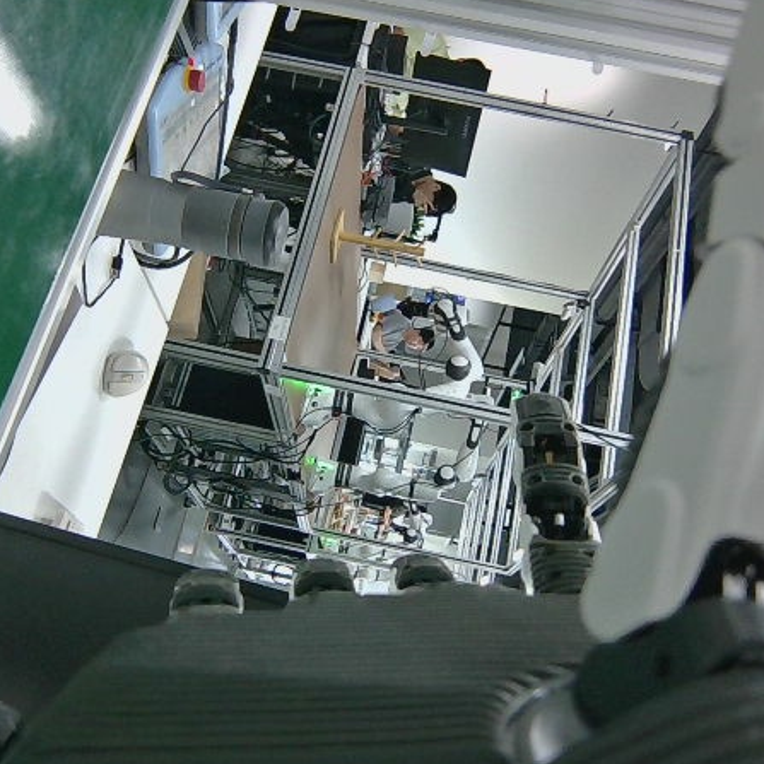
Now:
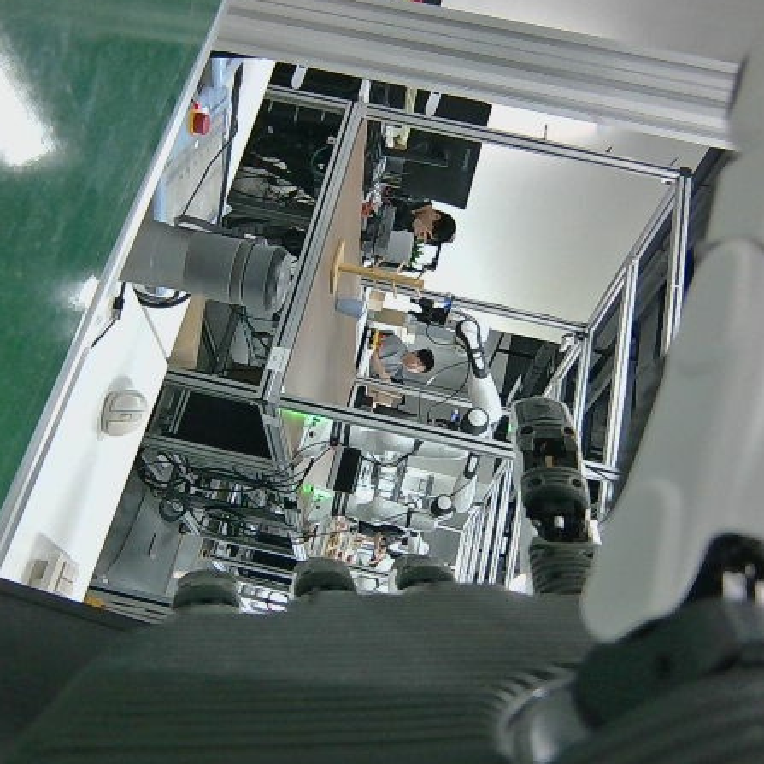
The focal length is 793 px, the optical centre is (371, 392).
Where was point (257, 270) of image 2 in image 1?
[255, 224]
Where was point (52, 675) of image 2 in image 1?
[58, 613]
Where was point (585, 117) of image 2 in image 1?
[585, 55]
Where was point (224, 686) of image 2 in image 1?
on the gripper
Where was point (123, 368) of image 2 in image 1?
[123, 329]
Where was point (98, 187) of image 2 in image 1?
[91, 93]
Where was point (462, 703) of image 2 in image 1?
on the gripper
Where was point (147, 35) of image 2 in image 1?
out of view
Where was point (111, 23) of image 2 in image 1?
out of view
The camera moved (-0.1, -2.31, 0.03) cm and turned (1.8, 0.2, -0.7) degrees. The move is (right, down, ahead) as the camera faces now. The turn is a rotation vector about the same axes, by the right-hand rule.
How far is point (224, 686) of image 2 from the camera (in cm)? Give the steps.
Same point in image 1: it moves with the camera, so can't triangulate
Depth by eye ~ 6.4 cm
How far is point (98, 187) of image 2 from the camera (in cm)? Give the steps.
Same point in image 1: (91, 93)
Lens distortion: small
Corrected for the turn = (91, 93) rotated by (-1.8, -0.2, 0.7) degrees = (95, 117)
Disparity in y = 117 - 187 = -70 px
Pixels from centre = 117 - 392 = -275 px
Depth = (focal length * move down - pixels from centre * move ahead) / disparity = (793 * (-2.31) - (-275) * 0.03) / (-70) = (-1831.83 - (-8.25)) / (-70) = -1823.58 / (-70) = 26.1 cm
